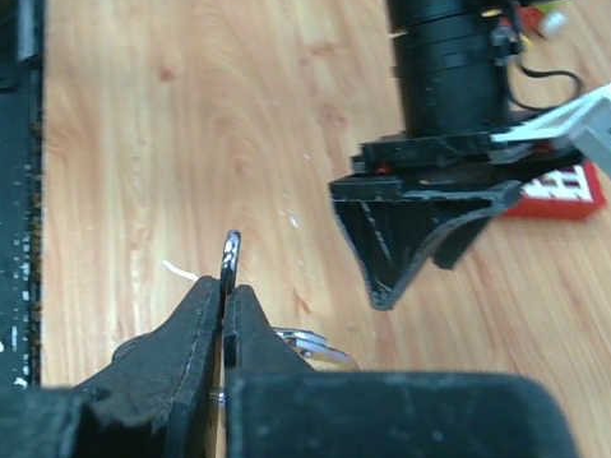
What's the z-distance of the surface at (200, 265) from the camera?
Roughly 44.5 cm.

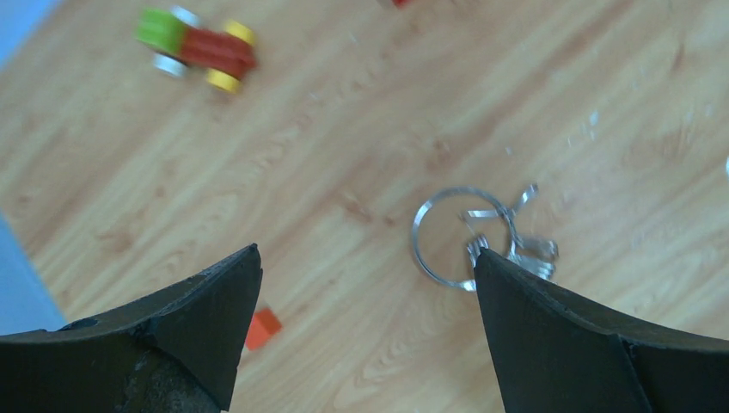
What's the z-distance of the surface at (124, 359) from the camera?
Roughly 6.5 cm.

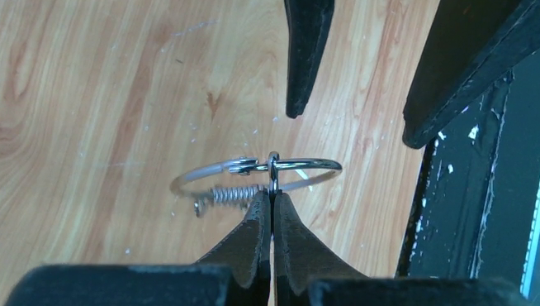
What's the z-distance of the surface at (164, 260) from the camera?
Roughly 30.1 cm.

